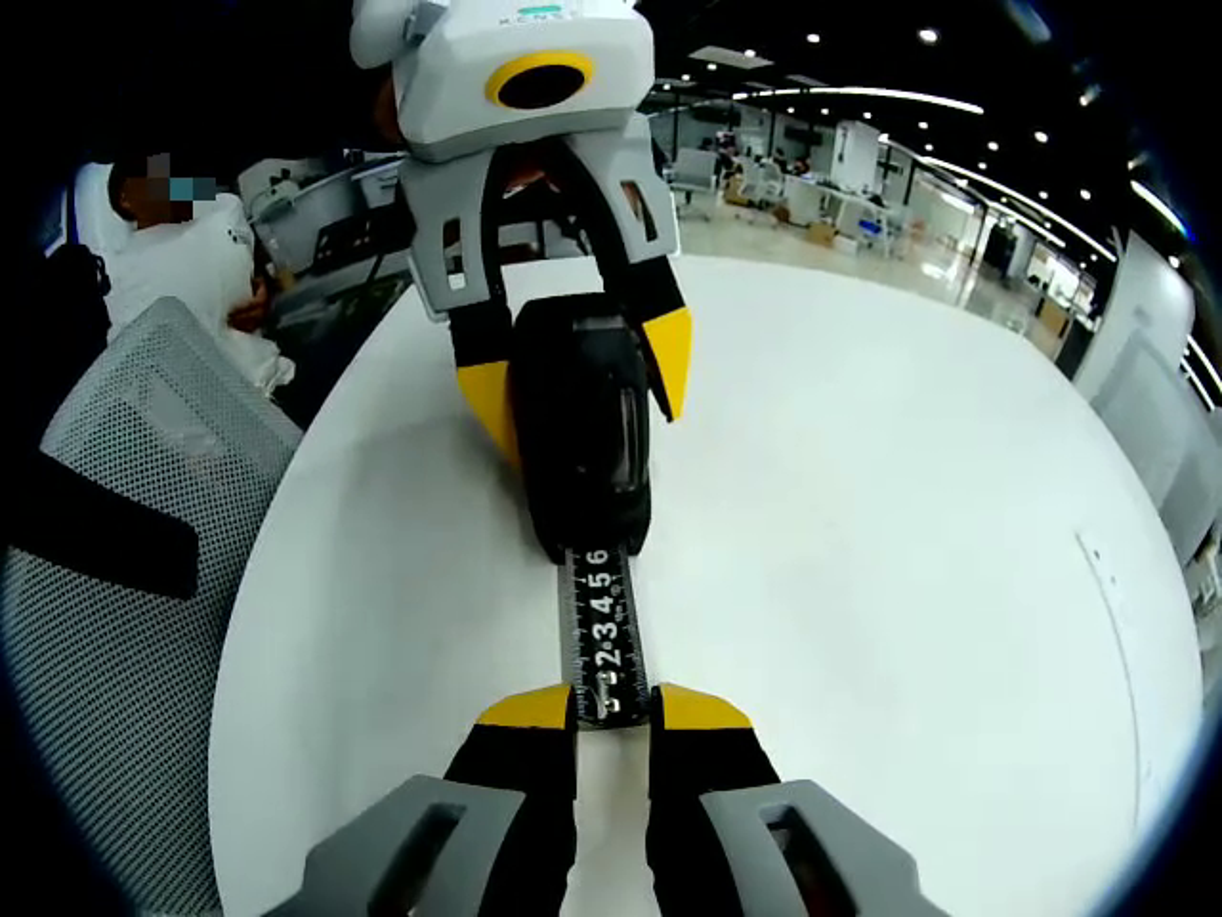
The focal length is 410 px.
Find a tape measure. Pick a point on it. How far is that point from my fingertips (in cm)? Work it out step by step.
Where the fingertips would meet: at (629, 670), depth: about 12.5 cm
Tape measure: at (604, 654), depth: about 12.5 cm
Forward = object depth - fingertip depth = 12.5 - 12.5 = 0.0 cm
Right of the fingertips: about -0.8 cm
Down from the fingertips: about -0.6 cm
Distance = sqrt(forward^2 + right^2 + down^2) = sqrt(0.0^2 + (-0.8)^2 + (-0.6)^2) = 1.0 cm
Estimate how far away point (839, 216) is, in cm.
286.8
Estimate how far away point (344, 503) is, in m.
0.180
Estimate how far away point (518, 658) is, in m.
0.133
